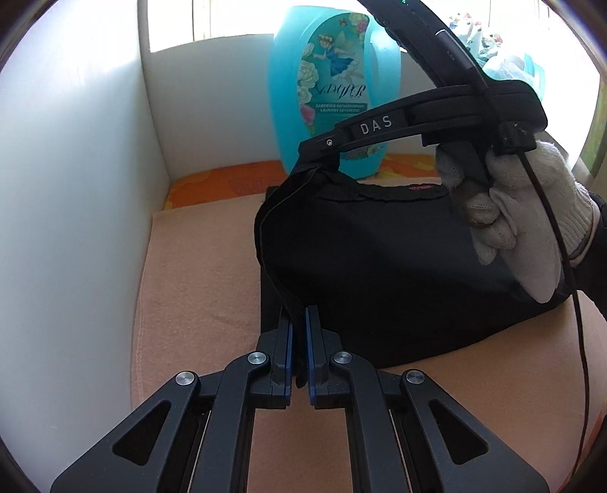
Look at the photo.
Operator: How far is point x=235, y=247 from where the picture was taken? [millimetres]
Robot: 215
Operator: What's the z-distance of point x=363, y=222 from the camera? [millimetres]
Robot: 225
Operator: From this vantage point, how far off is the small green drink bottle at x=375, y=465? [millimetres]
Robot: small green drink bottle not visible
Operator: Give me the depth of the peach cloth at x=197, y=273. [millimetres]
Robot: 195
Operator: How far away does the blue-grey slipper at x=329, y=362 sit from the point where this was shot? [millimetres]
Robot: can't see any blue-grey slipper
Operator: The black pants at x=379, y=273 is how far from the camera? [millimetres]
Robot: 183
